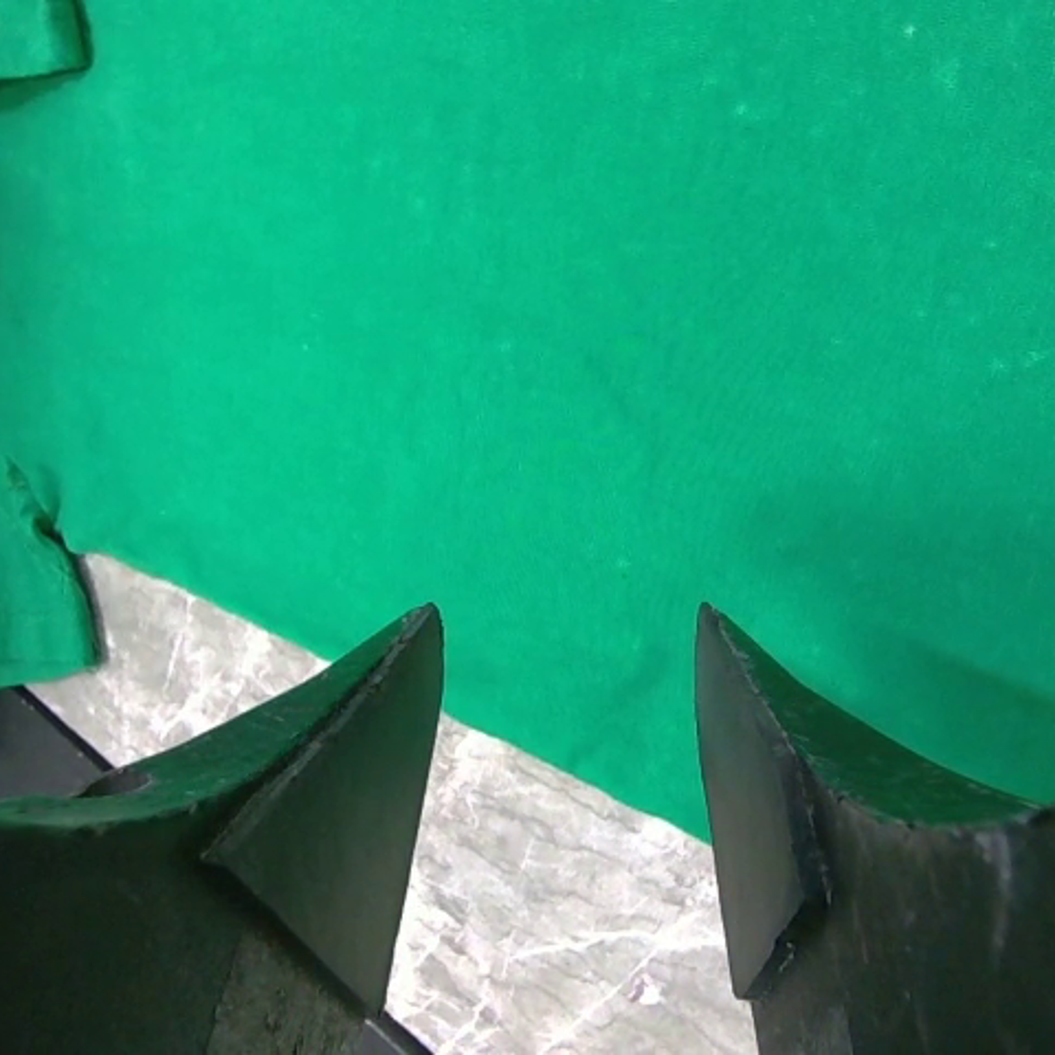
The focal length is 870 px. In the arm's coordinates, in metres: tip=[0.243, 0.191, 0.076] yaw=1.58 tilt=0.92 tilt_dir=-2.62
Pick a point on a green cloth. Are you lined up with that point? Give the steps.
Green cloth: pixel (849, 324)
Spot straight below the gripper: (723, 576)
Gap right in the picture ~ 0.029 m
Gap up in the picture ~ 0.056 m
Picture right, in the arm's axes = (cos(yaw), sin(yaw)) = (cos(1.58), sin(1.58)) = (-0.009, 1.000)
Picture up, in the arm's axes = (-sin(yaw), cos(yaw)) = (-1.000, -0.009)
Move = gap right * picture right + gap up * picture up = 0.029 * (-0.009, 1.000) + 0.056 * (-1.000, -0.009) = (-0.056, 0.028) m
Target = tip + move = (0.243, 0.191) + (-0.056, 0.028) = (0.187, 0.219) m
Length of the move = sqrt((-0.056)**2 + 0.028**2) = 0.063 m
Lined up (within 0.02 m)? 0.063 >= 0.02, so no
